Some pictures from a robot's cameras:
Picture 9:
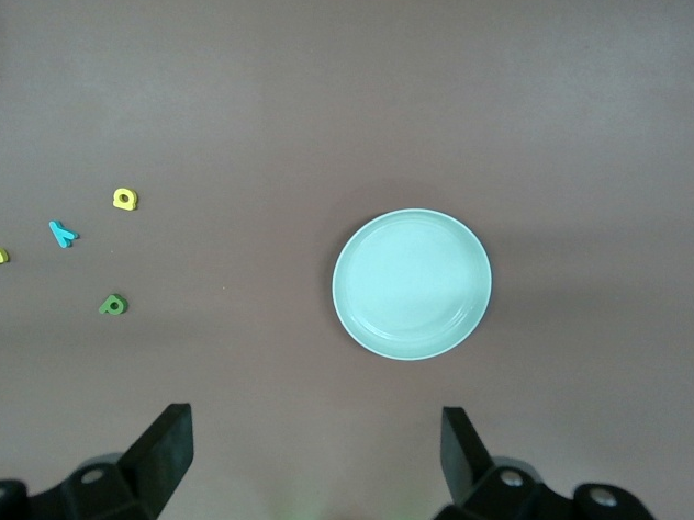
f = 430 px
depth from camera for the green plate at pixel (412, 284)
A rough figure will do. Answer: 0.54 meters
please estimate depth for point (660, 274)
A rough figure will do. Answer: 0.55 meters
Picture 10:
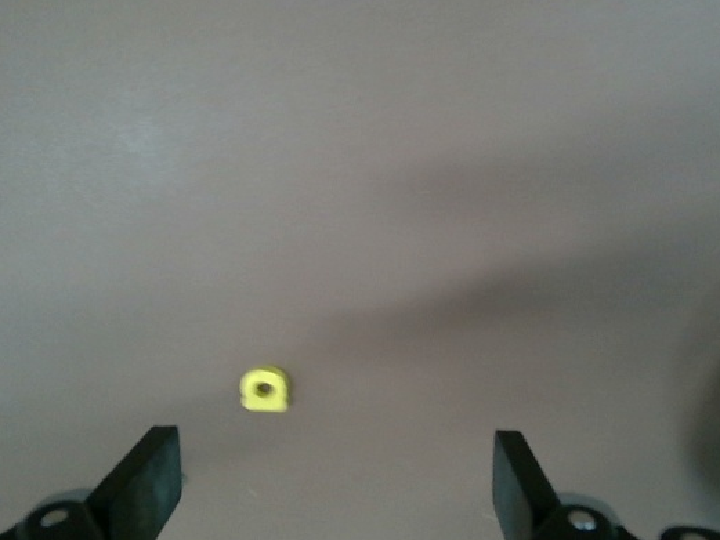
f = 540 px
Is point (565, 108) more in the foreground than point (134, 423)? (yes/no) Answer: yes
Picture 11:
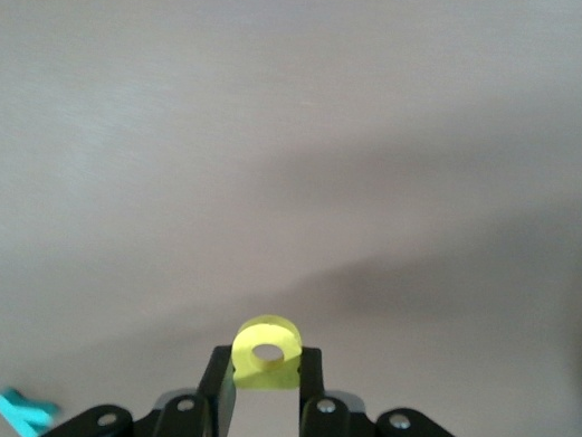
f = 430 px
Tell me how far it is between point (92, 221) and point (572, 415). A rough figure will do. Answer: 0.30 meters
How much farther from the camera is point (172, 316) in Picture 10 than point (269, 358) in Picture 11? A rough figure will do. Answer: 0.15 meters
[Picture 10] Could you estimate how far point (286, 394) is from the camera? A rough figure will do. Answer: 0.31 meters
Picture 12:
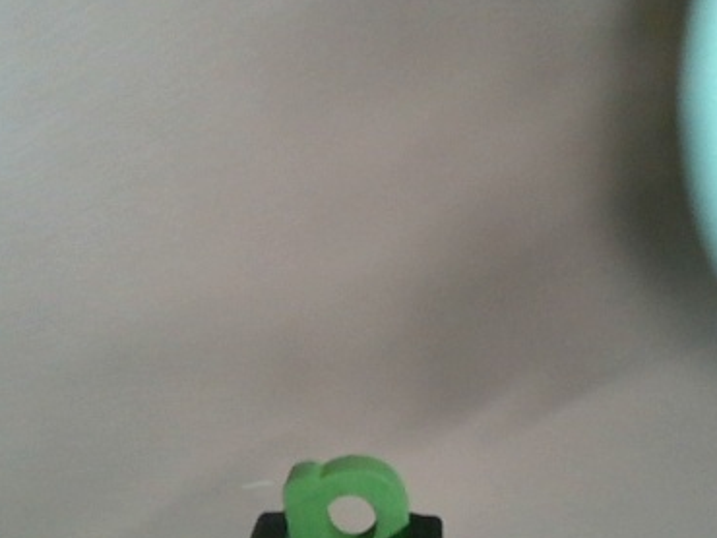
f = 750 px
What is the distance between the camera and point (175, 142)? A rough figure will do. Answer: 0.19 meters
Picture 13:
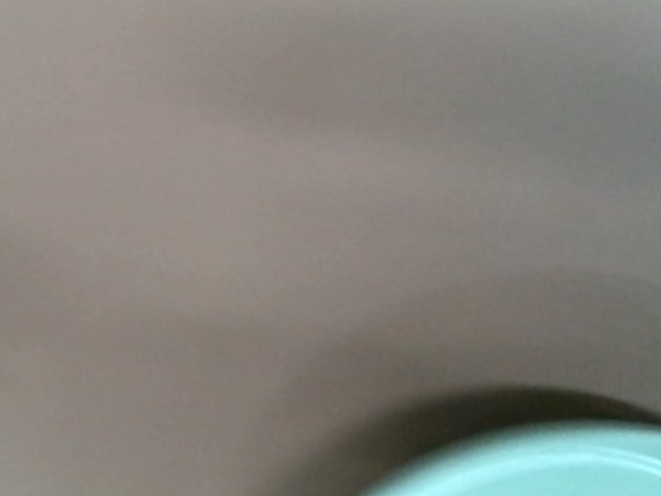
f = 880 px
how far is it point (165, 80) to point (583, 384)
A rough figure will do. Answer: 0.16 meters
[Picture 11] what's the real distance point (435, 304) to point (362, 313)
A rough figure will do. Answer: 0.04 meters
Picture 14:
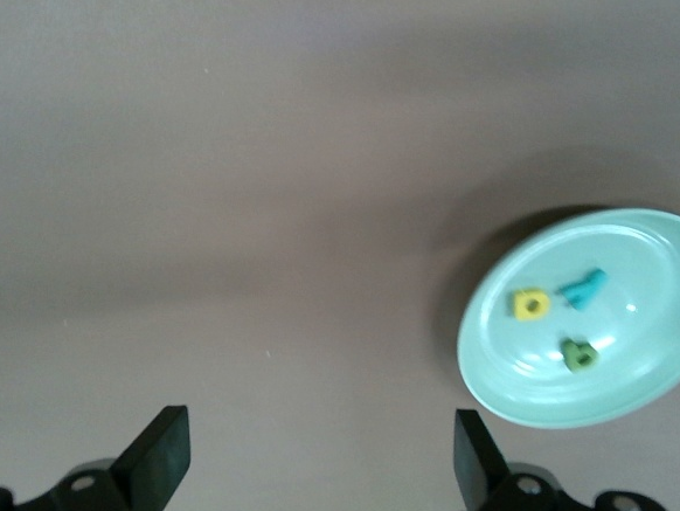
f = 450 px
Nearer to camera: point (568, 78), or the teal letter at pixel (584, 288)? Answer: point (568, 78)
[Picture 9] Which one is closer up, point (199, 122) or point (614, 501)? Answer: point (614, 501)
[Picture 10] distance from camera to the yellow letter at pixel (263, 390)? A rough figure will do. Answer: 0.32 meters
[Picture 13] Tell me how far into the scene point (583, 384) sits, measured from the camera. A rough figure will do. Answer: 0.29 meters
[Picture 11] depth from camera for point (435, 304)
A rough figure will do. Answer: 0.24 meters
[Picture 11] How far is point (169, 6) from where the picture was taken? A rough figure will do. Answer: 0.21 meters
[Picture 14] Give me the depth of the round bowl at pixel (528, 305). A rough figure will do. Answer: 0.33 meters
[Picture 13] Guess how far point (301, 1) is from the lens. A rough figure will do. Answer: 0.24 meters
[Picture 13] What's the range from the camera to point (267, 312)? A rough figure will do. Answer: 0.27 meters
